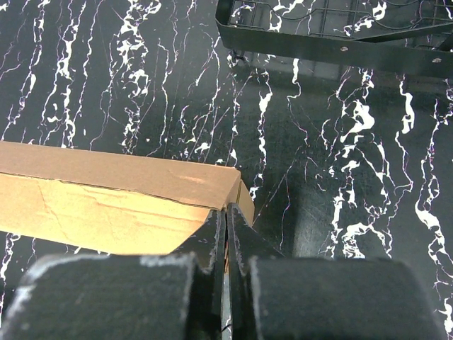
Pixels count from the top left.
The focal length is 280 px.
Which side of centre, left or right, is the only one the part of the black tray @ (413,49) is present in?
right
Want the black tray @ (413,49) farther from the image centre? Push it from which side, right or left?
left
